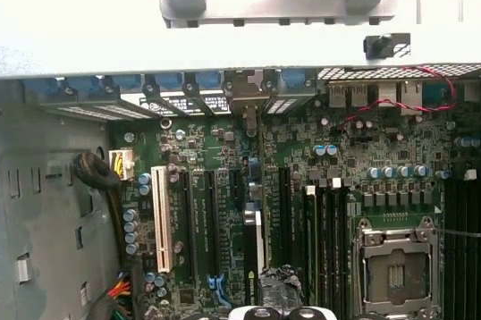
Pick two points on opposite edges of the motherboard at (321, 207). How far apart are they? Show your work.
Physical size ≈ 27.8 cm
Edge pixels: (123, 207), (449, 207)
Apparent size = 449 − 123 = 326 px
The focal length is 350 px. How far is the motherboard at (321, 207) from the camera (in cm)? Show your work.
Distance from the camera = focal length × physical size ÷ apparent size = 350 × 27.8 ÷ 326 = 29.8 cm
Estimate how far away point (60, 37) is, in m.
0.137
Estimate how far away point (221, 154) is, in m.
0.293
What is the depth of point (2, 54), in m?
0.137
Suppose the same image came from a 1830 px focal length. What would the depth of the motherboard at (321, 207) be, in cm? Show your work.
Distance from the camera = focal length × physical size ÷ apparent size = 1830 × 27.8 ÷ 326 = 156.1 cm
